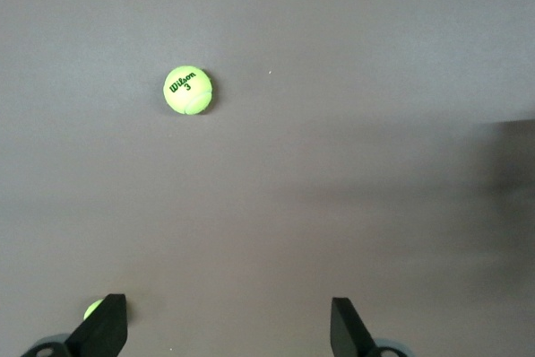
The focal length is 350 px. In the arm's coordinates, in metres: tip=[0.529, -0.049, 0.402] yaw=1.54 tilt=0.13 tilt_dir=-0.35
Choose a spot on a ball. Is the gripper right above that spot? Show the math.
Ball: at (187, 89)
Going straight down, the gripper lands at: (254, 170)
Offset right in the image ≈ -0.088 m
Offset up in the image ≈ 0.124 m
Image right, in the arm's axes = (cos(yaw), sin(yaw)) = (cos(1.54), sin(1.54)) = (0.031, 1.000)
Image up, in the arm's axes = (-sin(yaw), cos(yaw)) = (-1.000, 0.031)
Move = offset right × image right + offset up × image up = -0.088 × (0.031, 1.000) + 0.124 × (-1.000, 0.031) = (-0.127, -0.084) m
Goal = tip + move = (0.529, -0.049) + (-0.127, -0.084) = (0.402, -0.133) m
Distance to move = √((-0.127)² + (-0.084)²) = 0.152 m
Lined up (within 0.02 m)? 0.152 ≥ 0.02, so no
